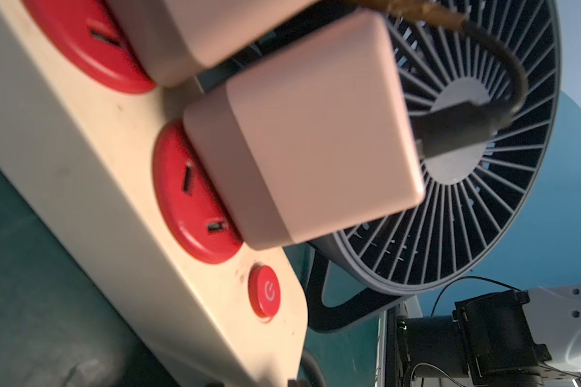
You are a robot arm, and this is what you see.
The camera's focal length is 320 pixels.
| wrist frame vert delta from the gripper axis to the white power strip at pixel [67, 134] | up by 7.0 centimeters |
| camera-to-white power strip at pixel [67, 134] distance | 5.8 centimeters |
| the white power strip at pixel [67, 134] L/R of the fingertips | left |
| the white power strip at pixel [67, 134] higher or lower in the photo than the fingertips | higher |
